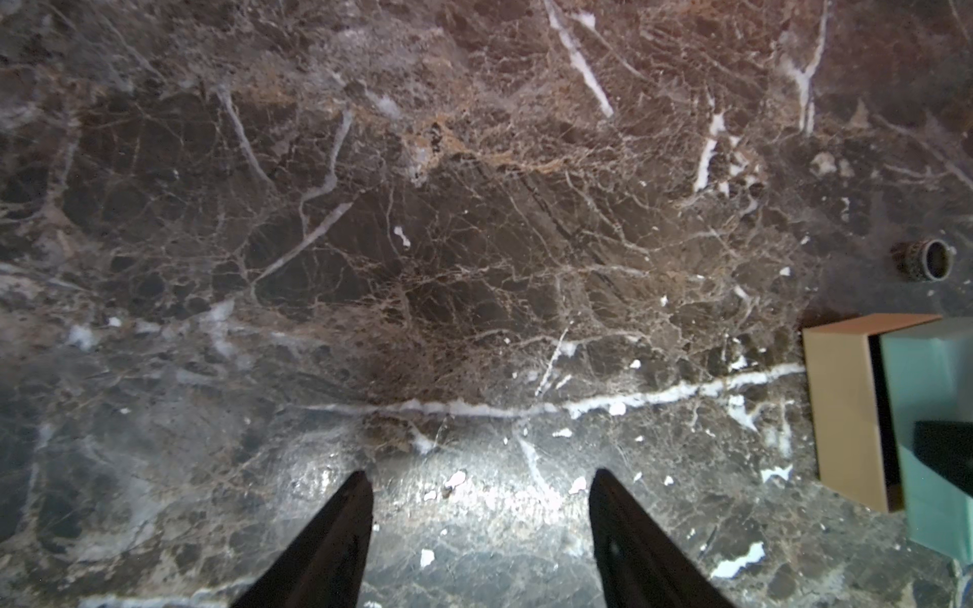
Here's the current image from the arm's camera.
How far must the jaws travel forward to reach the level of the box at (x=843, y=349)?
6.8 cm
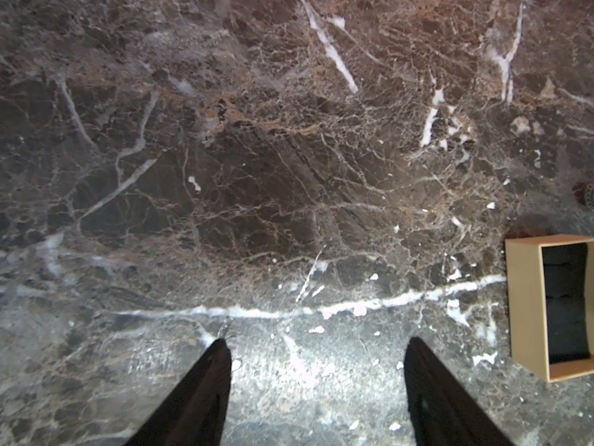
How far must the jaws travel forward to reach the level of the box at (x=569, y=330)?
6.5 cm
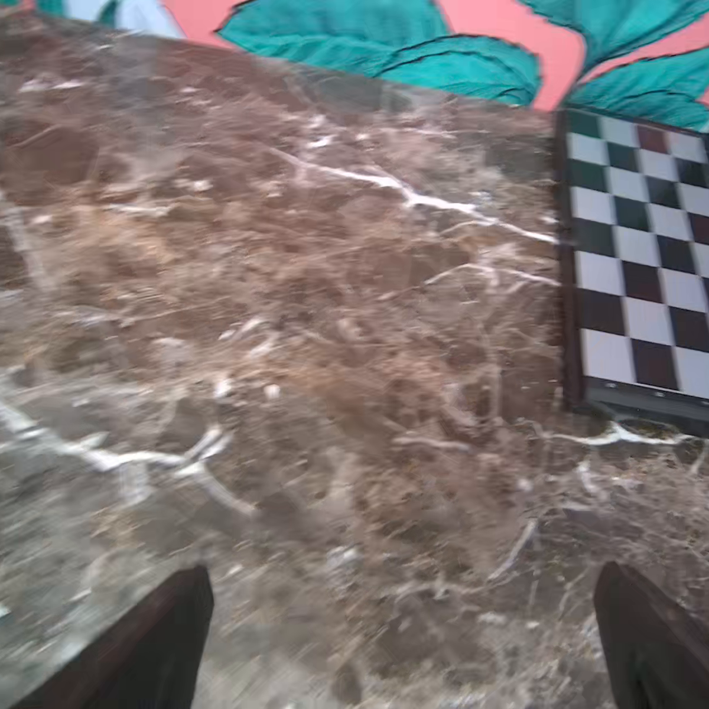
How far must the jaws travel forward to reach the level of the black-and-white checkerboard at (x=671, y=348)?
17.9 cm
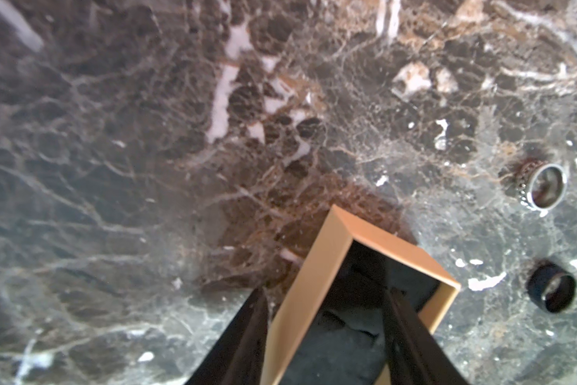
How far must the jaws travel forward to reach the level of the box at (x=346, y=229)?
0.6 cm
